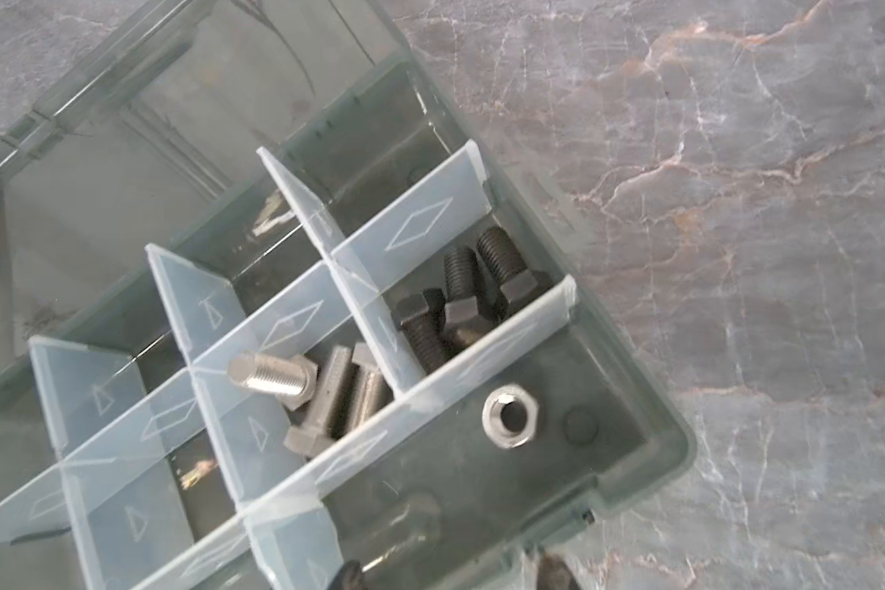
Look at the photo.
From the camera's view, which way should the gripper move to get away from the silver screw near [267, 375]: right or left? right
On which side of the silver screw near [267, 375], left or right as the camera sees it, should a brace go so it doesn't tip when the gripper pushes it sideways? left
